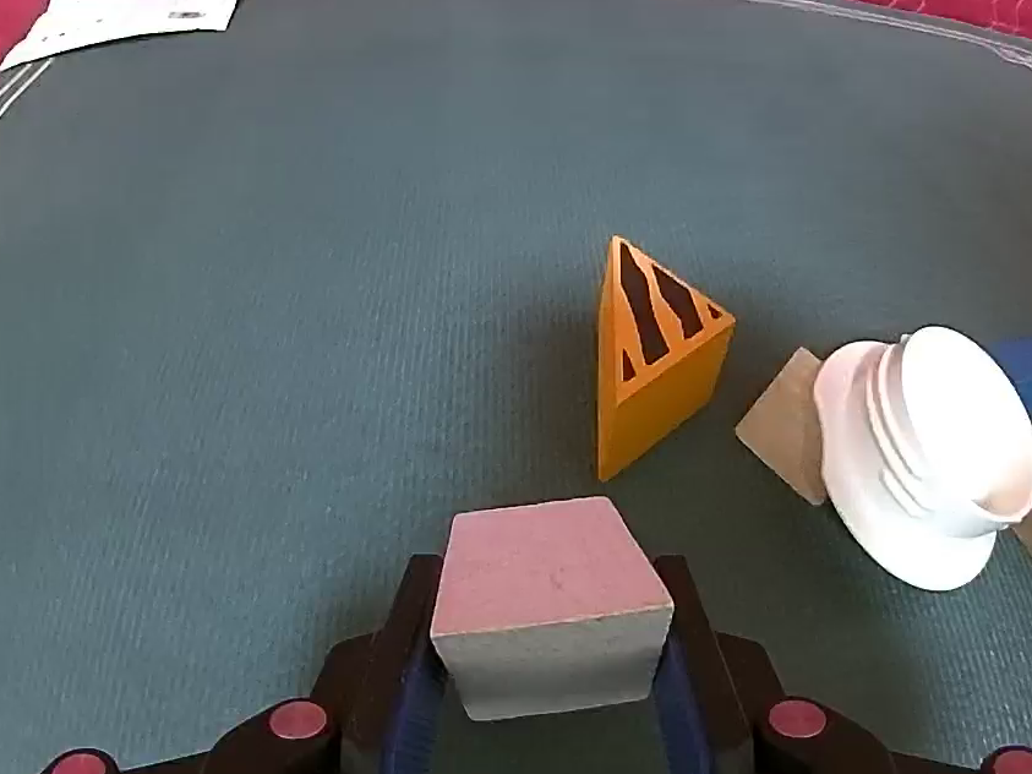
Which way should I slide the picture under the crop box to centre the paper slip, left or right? right
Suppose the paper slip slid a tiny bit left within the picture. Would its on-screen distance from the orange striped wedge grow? yes
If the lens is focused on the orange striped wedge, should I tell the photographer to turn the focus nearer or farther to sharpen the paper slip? farther
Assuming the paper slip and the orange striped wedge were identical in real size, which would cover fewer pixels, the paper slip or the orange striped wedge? the paper slip
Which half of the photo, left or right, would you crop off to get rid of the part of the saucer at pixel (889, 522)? right
